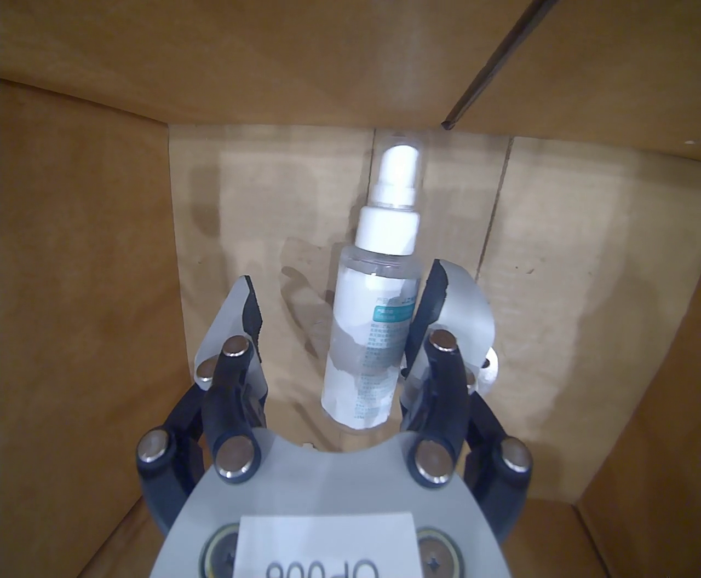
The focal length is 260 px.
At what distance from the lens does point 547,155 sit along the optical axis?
124mm

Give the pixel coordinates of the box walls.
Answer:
(82, 273)

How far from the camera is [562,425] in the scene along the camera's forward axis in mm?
161

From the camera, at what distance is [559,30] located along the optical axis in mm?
48

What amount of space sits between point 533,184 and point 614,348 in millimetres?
112

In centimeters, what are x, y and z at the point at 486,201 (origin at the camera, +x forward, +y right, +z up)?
(13.6, 8.1, 4.4)

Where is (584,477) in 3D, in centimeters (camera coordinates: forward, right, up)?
(16.8, 18.1, -13.9)

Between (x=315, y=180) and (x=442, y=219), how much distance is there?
7.5 cm

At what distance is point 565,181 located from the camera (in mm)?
126

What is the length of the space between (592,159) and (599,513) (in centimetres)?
23.3

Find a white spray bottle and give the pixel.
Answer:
(372,328)

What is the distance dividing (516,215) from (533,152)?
0.032m

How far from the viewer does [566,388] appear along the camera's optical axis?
155 mm

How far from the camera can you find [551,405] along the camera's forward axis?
15.8 cm

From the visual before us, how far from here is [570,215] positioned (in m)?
0.131

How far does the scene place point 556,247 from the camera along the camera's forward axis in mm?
136

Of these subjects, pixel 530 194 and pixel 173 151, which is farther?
pixel 173 151
